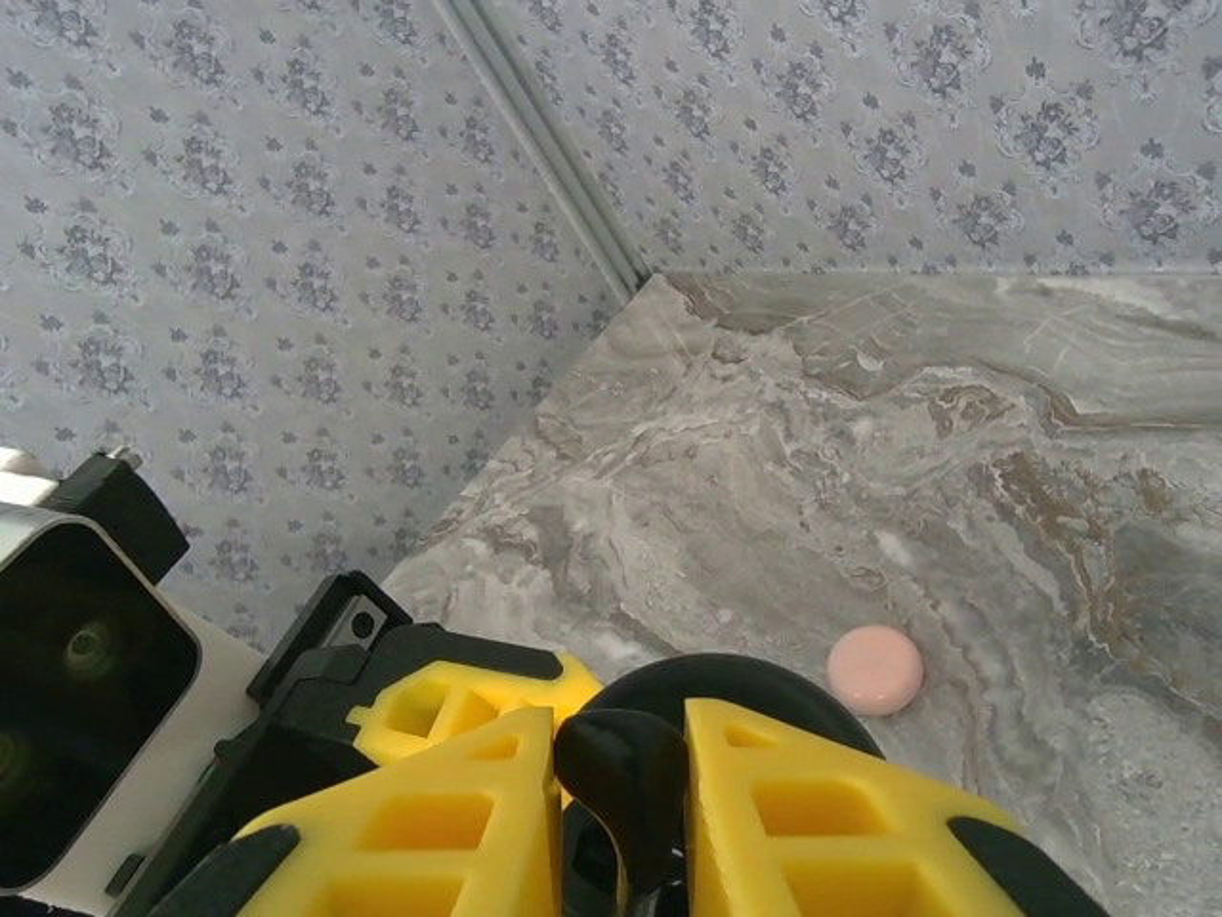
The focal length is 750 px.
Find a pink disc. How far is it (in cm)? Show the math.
Pixel: (875, 667)
Edges: (827, 671), (923, 671)
Size in pixels = 923 - 827 = 96 px
Actual size ≈ 4.8 cm
Depth = focal length * actual size / size in pixels = 750 * 4.8 / 96 = 37.5 cm
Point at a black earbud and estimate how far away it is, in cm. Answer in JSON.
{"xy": [621, 772], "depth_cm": 8.2}
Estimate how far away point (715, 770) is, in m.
0.07
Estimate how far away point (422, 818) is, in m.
0.07
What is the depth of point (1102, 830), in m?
0.31
